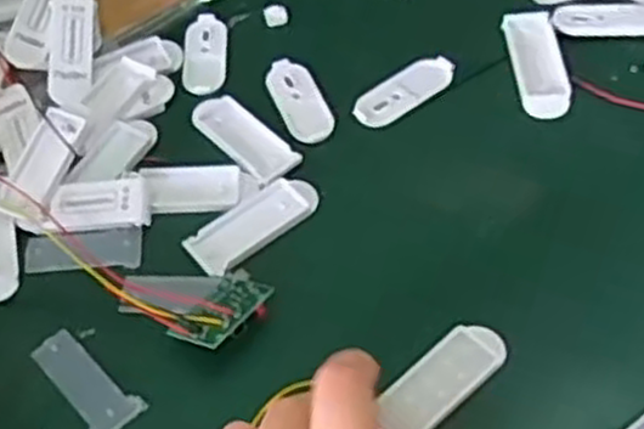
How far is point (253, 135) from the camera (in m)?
0.399
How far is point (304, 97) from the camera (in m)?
0.409
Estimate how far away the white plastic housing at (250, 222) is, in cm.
37.4
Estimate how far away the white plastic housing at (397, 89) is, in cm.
40.9
